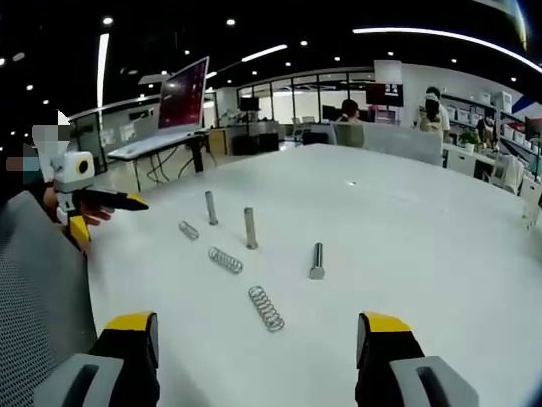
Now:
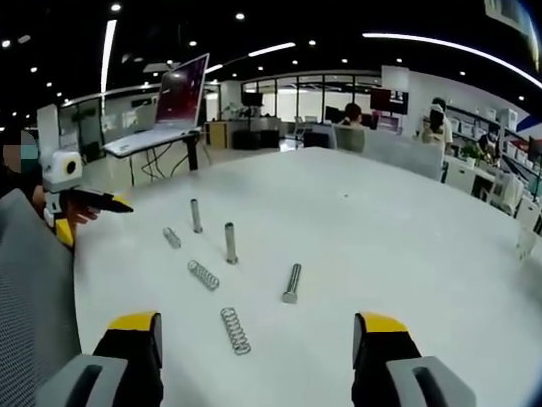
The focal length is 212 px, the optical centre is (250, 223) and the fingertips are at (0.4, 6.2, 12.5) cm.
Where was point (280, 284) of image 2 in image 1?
[305, 261]
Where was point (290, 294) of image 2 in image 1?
[317, 269]
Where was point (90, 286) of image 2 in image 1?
[106, 285]
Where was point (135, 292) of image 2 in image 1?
[155, 285]
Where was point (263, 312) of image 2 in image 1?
[292, 288]
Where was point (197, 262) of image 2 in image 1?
[218, 249]
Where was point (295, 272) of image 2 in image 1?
[317, 250]
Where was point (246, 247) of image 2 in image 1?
[265, 233]
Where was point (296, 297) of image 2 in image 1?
[323, 272]
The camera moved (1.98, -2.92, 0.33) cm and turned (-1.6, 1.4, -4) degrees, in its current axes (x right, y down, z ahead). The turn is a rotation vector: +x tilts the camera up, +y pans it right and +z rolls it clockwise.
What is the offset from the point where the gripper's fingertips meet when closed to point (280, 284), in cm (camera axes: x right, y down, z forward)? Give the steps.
In image 1: (305, 261)
Lens distortion: small
Without the rotation = (305, 261) rotated by (1.6, -1.4, 4) degrees = (297, 258)
Disparity in y = 258 - 284 = -26 px
Pixels from centre = 258 - 223 = 35 px
Depth = (focal length * move down - pixels from centre * move ahead) / disparity = (212 * (-2.92) - 35 * 0.33) / (-26) = (-619.04 - 11.55) / (-26) = -630.59 / (-26) = 24.3 cm
Right of the camera ≈ 3.6 cm
Down from the camera ≈ 7.2 cm
From the fingertips = (right, down, depth) - fingertips = (3.6, 7.2, 24.3) - (0.4, 6.2, 12.5) = (3.2, 1.0, 11.8) cm
Between the fingers? no
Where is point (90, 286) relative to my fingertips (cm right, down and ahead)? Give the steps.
In image 1: (106, 285)
Lens distortion: too large to triangulate
Depth by eye ≈ 23.5 cm
Right of the camera ≈ -23.4 cm
Down from the camera ≈ 9.2 cm
From the fingertips = (right, down, depth) - fingertips = (-23.4, 9.2, 23.5) - (0.4, 6.2, 12.5) = (-23.8, 3.0, 11.0) cm
Between the fingers? no
